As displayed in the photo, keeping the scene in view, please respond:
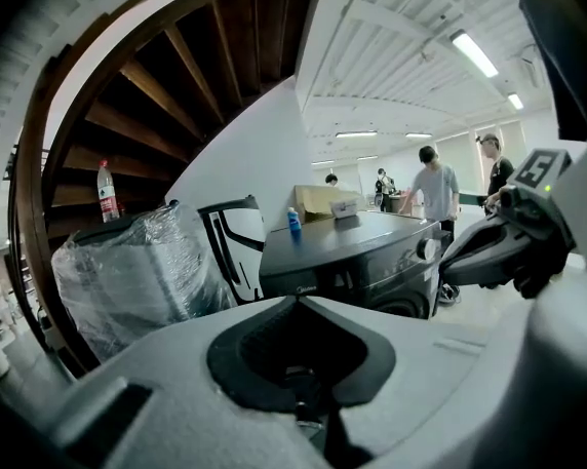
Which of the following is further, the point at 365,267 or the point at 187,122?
the point at 187,122

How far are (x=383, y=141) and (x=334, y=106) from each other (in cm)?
297.5

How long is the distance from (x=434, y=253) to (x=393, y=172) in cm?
560.1

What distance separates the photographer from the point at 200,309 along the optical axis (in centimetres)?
48.9

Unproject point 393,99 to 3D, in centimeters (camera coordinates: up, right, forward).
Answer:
(275.9, 207.5, 214.4)

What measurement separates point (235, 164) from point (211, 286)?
1.382 metres

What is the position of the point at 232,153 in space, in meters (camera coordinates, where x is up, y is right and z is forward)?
(0.880, -0.677, 1.499)

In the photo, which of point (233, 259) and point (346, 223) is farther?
point (233, 259)

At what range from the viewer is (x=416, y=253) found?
386mm

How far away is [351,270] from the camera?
365mm

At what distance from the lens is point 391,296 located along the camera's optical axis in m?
0.406

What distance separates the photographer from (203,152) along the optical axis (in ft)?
4.697

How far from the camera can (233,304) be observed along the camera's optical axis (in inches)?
31.00

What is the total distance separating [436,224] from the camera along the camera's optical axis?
39.6cm

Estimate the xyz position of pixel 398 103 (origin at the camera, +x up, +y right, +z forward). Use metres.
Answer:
(2.785, 2.274, 2.238)

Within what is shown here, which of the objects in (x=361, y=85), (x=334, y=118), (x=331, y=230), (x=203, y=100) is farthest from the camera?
(x=334, y=118)

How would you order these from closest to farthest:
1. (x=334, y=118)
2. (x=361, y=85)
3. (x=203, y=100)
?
1. (x=203, y=100)
2. (x=361, y=85)
3. (x=334, y=118)

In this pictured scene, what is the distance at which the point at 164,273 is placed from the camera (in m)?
0.392

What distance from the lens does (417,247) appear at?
384mm

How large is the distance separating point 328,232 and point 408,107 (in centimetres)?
416.4

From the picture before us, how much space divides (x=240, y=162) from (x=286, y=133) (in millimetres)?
638

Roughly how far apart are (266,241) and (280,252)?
20.6cm

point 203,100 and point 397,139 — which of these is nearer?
point 203,100
